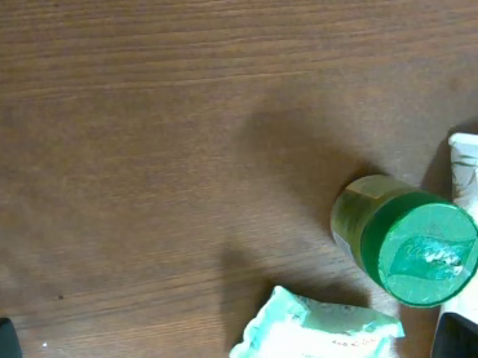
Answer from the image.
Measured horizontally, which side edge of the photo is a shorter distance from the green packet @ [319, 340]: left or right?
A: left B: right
B
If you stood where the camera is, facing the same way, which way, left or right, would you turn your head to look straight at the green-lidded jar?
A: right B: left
A
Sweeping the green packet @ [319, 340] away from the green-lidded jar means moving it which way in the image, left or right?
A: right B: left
B
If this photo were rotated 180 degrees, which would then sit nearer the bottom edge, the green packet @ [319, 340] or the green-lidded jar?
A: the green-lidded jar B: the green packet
A
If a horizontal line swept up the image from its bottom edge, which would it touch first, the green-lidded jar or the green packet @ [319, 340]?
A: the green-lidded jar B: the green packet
B
